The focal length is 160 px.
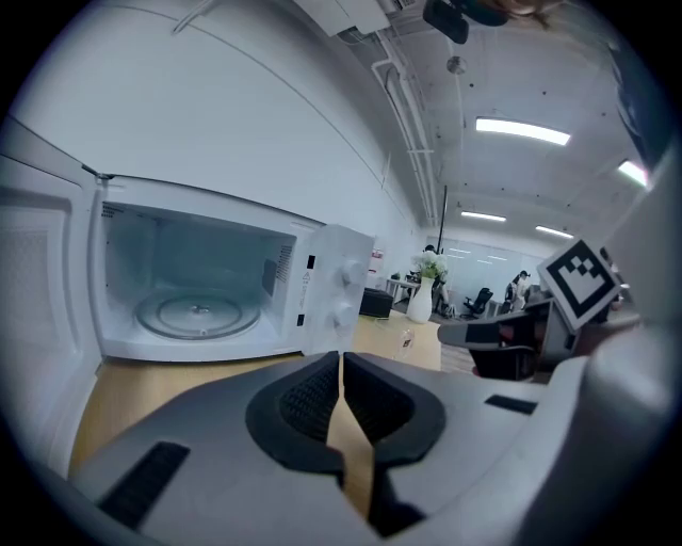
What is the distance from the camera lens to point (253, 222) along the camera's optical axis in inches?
7.75

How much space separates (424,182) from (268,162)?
3.06m

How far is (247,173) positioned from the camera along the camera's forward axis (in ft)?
2.53

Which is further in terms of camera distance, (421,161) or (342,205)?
(421,161)

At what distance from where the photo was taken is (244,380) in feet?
0.21

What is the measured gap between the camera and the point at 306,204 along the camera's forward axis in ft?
3.90

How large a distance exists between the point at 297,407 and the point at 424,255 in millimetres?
721

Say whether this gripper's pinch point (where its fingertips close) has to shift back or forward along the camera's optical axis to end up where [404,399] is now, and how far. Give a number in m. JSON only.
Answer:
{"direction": "back", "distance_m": 0.054}

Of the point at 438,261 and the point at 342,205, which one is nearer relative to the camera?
the point at 438,261

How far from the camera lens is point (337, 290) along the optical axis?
0.27 metres

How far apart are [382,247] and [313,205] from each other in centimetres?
116.7

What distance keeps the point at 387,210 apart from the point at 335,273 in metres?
2.61

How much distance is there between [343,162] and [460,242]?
4.97 metres

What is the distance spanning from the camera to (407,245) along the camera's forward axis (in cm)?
390.6

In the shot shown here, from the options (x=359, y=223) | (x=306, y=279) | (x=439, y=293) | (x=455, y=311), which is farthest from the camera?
(x=439, y=293)

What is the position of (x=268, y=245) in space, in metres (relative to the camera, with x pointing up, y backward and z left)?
(0.069, -0.385, 0.181)

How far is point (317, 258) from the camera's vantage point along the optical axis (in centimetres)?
26.5

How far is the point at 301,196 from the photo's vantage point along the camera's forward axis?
3.711ft

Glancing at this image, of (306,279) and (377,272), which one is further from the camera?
(377,272)

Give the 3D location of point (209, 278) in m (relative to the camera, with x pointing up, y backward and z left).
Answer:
(-0.016, -0.370, 0.356)

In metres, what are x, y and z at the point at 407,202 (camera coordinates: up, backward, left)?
(1.636, -3.377, -1.566)

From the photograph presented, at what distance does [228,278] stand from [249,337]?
9.76 inches

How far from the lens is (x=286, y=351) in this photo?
0.27m

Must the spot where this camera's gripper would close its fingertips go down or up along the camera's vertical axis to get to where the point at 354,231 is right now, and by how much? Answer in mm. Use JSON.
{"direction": "up", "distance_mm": 123}

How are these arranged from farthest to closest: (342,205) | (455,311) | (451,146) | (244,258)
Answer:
(455,311) > (451,146) > (342,205) > (244,258)

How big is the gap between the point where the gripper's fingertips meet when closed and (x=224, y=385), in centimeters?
8.2

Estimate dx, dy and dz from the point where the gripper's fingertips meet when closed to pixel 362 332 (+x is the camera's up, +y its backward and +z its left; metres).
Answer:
(-0.129, -0.365, -0.063)
